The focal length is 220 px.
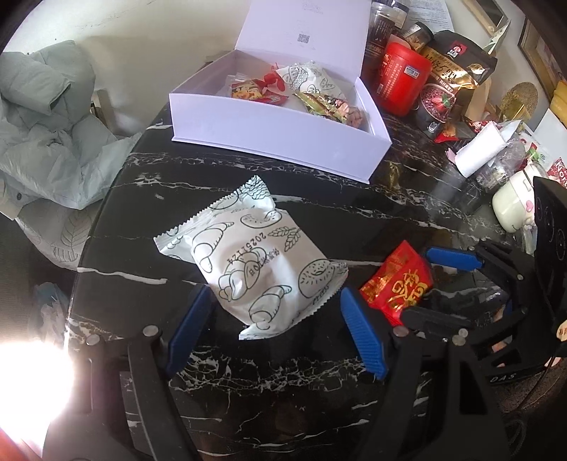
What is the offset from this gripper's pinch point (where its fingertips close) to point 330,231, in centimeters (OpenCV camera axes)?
(4.6, -3.1, 5.2)

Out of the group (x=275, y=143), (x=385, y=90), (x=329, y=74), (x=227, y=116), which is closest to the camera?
(x=227, y=116)

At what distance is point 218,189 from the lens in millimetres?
186

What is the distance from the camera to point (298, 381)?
0.12 m

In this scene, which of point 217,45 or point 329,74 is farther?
point 217,45

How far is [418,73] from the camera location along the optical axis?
27.1 cm

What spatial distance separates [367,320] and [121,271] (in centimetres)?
16.5

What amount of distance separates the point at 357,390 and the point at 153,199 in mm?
225

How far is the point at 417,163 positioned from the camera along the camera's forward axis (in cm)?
28.3

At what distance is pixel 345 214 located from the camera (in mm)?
196

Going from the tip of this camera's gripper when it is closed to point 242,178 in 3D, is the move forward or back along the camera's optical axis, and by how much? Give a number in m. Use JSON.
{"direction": "forward", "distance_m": 0.066}

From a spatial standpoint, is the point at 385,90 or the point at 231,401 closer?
the point at 231,401

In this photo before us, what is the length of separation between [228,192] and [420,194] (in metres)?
0.24

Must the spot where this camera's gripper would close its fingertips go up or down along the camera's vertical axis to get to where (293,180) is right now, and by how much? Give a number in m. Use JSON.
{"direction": "up", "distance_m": 0.080}

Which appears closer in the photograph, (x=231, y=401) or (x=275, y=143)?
(x=231, y=401)

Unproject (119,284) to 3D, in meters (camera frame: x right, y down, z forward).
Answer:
(-0.117, 0.042, 0.127)

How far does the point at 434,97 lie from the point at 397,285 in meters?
0.44

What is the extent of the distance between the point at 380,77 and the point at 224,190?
40.0 cm

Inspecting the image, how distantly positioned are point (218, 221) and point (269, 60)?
33.6 cm

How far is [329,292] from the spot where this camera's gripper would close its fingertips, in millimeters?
34

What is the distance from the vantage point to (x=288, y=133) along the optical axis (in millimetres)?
190

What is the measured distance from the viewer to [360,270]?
0.17 m

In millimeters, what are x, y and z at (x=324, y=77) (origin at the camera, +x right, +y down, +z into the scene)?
(69, -216, 256)

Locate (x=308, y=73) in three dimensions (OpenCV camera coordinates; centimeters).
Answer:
(4.5, -21.6, 25.0)

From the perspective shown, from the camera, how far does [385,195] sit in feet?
0.73

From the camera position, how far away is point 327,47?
0.28m

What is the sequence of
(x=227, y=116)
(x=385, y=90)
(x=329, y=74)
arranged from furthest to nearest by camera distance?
(x=385, y=90), (x=329, y=74), (x=227, y=116)
